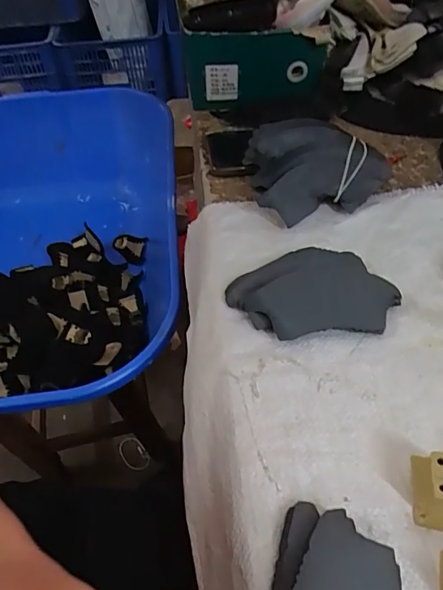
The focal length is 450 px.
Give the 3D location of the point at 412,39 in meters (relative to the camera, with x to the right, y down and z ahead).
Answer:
(0.247, -0.331, 0.586)

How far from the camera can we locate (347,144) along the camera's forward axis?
444 millimetres

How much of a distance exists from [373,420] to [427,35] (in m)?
0.52

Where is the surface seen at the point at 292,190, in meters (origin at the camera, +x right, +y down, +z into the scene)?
(0.069, -0.101, 0.438)

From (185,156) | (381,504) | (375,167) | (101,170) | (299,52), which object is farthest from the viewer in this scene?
(185,156)

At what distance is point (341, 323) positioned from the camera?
37.1 cm

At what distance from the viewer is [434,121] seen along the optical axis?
57.6 centimetres

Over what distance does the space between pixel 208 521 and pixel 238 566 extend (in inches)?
1.77

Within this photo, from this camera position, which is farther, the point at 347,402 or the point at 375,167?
the point at 375,167

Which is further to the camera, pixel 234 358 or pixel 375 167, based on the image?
pixel 375 167

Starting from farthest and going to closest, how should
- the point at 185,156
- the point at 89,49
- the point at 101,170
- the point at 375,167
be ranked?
1. the point at 89,49
2. the point at 185,156
3. the point at 101,170
4. the point at 375,167

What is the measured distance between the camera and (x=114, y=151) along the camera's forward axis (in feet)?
2.79

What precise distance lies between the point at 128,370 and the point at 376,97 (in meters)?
0.47

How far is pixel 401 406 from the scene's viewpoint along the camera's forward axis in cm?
33.7

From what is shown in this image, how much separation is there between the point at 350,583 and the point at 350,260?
253mm

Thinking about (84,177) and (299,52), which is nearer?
(299,52)

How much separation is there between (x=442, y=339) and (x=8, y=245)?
779mm

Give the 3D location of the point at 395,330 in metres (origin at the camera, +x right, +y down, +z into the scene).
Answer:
(0.143, 0.029, 0.371)

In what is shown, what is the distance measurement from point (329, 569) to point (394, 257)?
275 millimetres

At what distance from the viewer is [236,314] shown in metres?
0.39

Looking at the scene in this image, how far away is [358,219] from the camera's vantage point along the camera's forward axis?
1.513 ft

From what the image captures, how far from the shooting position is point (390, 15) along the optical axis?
666 millimetres

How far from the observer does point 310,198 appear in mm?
454
